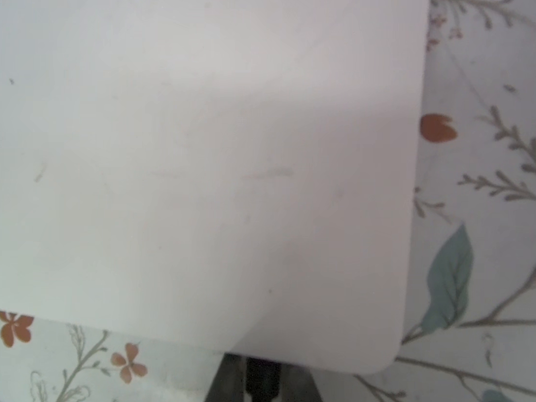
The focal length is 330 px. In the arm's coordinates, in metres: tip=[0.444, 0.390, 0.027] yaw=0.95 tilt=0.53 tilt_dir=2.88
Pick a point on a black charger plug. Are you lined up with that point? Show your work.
Black charger plug: pixel (262, 386)
Where the gripper would land: (264, 370)
Offset right in the picture ~ -0.001 m
Offset up in the picture ~ -0.004 m
Picture right, in the arm's axes = (cos(yaw), sin(yaw)) = (cos(0.95), sin(0.95)) = (0.582, 0.813)
Picture up, in the arm's axes = (-sin(yaw), cos(yaw)) = (-0.813, 0.582)
Move = offset right * picture right + offset up * picture up = -0.001 * (0.582, 0.813) + (-0.004) * (-0.813, 0.582) = (0.003, -0.003) m
Target = tip + move = (0.444, 0.390) + (0.003, -0.003) = (0.447, 0.387) m
Distance to move = sqrt(0.003**2 + (-0.003)**2) = 0.004 m
Lined up (within 0.02 m)? 0.004 < 0.02, so yes
